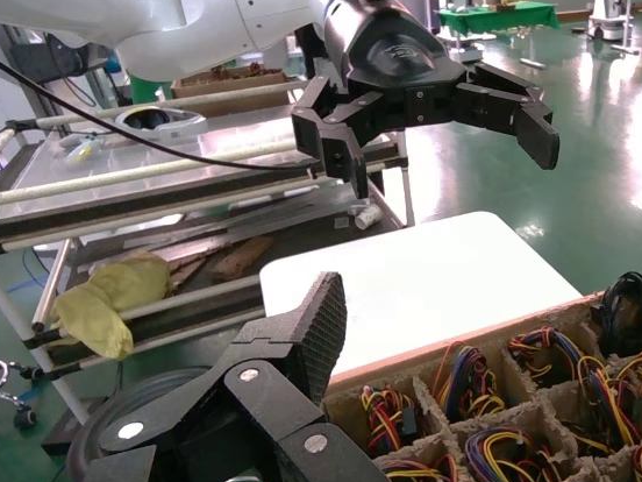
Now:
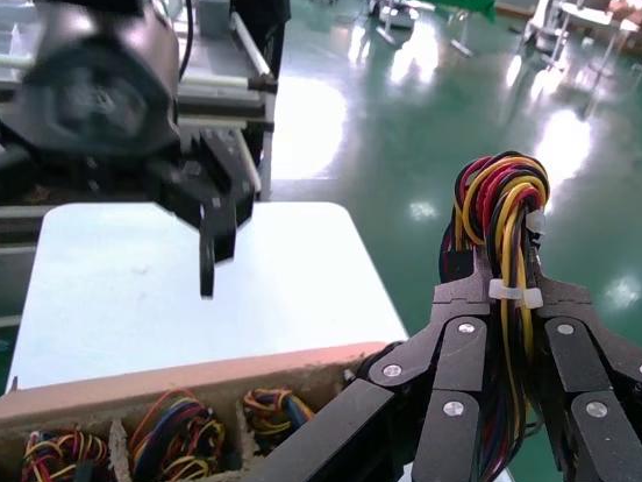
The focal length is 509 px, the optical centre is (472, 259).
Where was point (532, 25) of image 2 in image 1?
[594, 19]
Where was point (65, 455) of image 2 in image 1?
[389, 406]
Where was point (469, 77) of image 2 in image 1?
[546, 87]
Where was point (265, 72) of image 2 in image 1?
hidden
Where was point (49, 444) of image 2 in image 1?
[379, 394]
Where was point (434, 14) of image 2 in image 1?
[496, 42]
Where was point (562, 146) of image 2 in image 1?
out of view
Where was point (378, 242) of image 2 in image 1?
hidden
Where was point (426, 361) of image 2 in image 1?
on the gripper
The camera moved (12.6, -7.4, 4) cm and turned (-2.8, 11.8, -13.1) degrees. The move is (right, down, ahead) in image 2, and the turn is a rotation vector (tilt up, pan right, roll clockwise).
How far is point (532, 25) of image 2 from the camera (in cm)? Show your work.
In image 1: (594, 19)
Lens distortion: small
Without the rotation = (594, 19) rotated by (2.8, -11.8, 13.1) degrees = (542, 20)
Shift in x = 542 - 532 = 10 px
Pixels from centre = 542 - 472 = 70 px
Depth = (focal length · move right - pixels from centre · move ahead) / shift = (509 · 12.6 - 70 · 4) / 10 = (6413.4 - 280) / 10 = 6133.4 / 10 = 613.3 cm
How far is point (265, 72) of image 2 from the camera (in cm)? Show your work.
In image 1: hidden, so can't triangulate
Depth ≈ 136.8 cm
